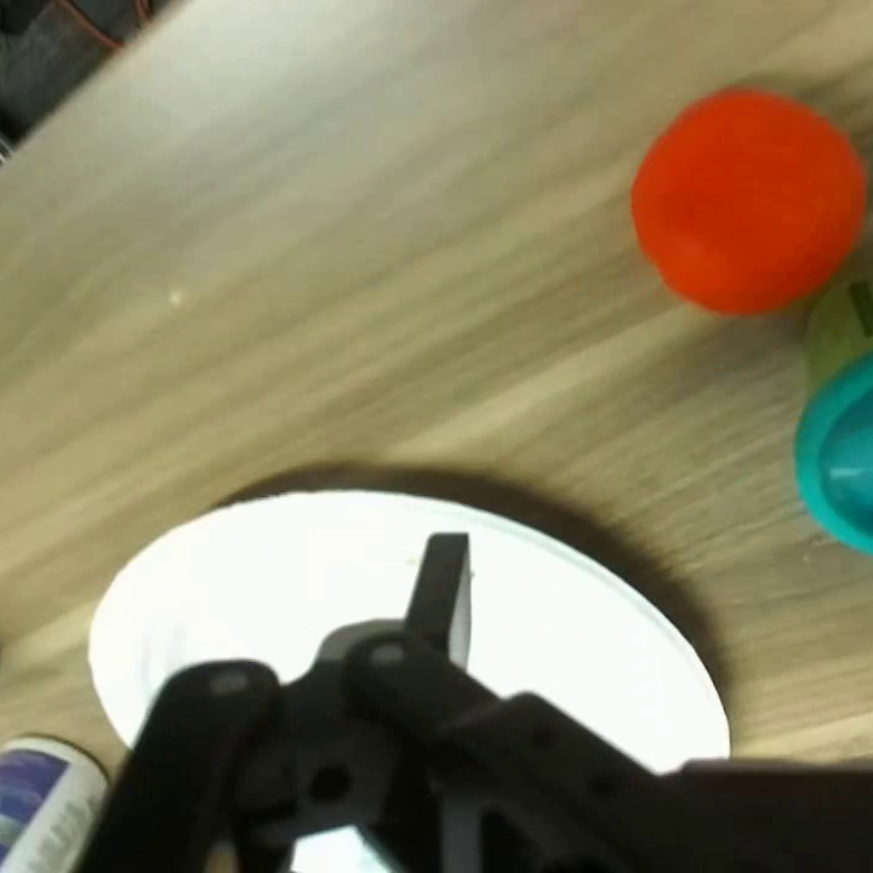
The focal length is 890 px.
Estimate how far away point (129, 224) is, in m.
0.23
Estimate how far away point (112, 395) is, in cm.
26.5
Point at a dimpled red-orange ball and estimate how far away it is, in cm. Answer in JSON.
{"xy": [747, 189], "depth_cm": 16.3}
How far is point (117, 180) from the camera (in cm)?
22.4
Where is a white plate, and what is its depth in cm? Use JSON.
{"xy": [283, 568], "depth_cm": 29.2}
